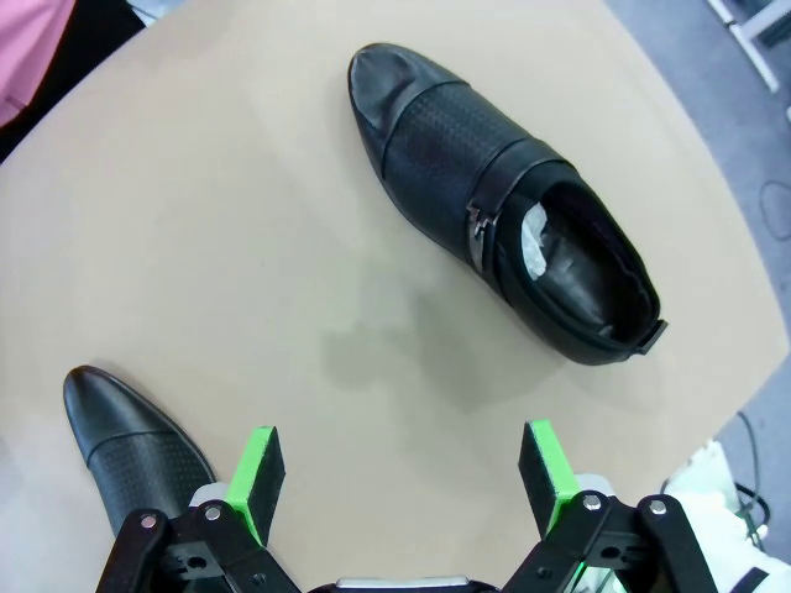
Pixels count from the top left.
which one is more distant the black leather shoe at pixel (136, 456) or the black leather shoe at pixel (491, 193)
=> black leather shoe at pixel (136, 456)
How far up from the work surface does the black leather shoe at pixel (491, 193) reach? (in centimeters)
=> 9.8
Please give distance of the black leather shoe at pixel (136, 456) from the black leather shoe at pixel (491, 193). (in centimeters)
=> 29.5
